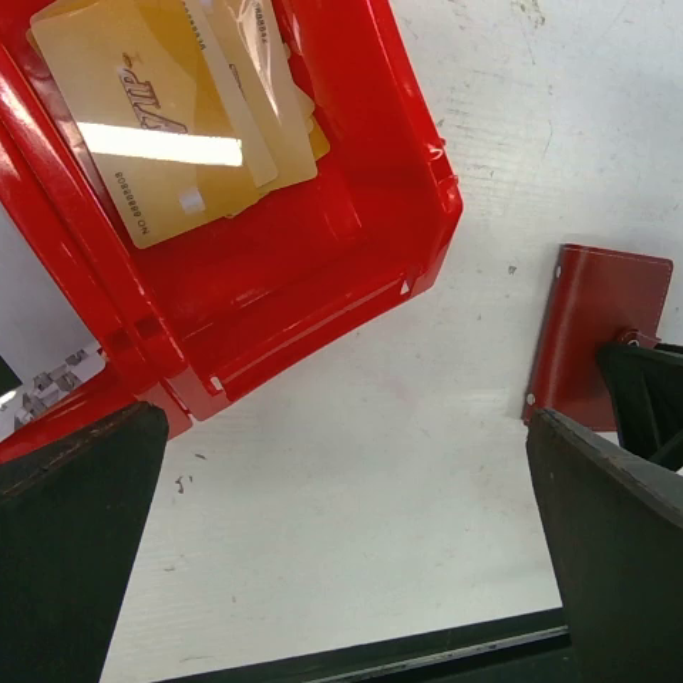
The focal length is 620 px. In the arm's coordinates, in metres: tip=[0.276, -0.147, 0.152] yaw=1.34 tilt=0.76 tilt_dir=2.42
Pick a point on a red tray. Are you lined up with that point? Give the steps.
Red tray: at (214, 306)
Where the gripper would land, going straight down: (237, 329)
Offset right in the picture ≈ -0.005 m
Offset up in the picture ≈ 0.006 m
Picture right, in the arm's axes = (cos(yaw), sin(yaw)) = (cos(1.34), sin(1.34)) = (0.229, 0.973)
Picture up, in the arm's axes = (-sin(yaw), cos(yaw)) = (-0.973, 0.229)
Move = offset right × picture right + offset up × picture up = -0.005 × (0.229, 0.973) + 0.006 × (-0.973, 0.229) = (-0.007, -0.003) m
Goal = tip + move = (0.276, -0.147) + (-0.007, -0.003) = (0.269, -0.150) m
Length of the move = √((-0.007)² + (-0.003)²) = 0.008 m
Lined up (within 0.02 m)? 0.008 < 0.02, so yes
